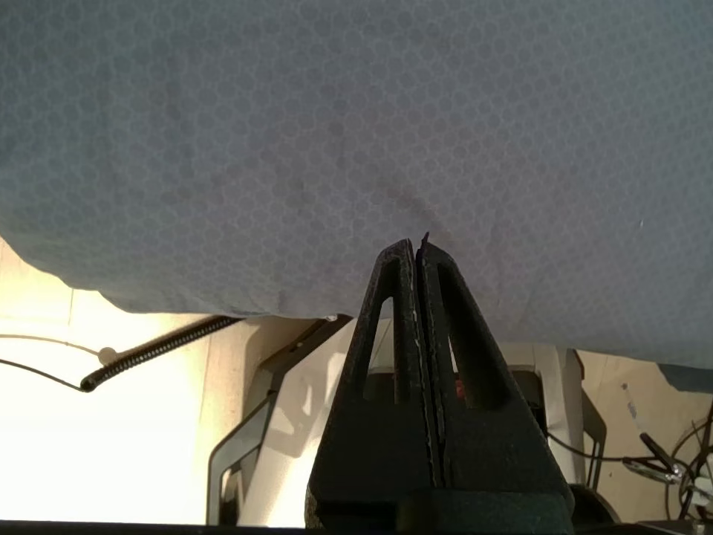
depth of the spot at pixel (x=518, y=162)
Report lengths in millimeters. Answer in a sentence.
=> Its depth is about 233 mm.
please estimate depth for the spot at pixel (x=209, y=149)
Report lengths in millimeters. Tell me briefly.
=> Around 194 mm.
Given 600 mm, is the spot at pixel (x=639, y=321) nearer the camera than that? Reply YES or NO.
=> YES
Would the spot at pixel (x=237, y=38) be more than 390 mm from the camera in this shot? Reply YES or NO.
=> NO
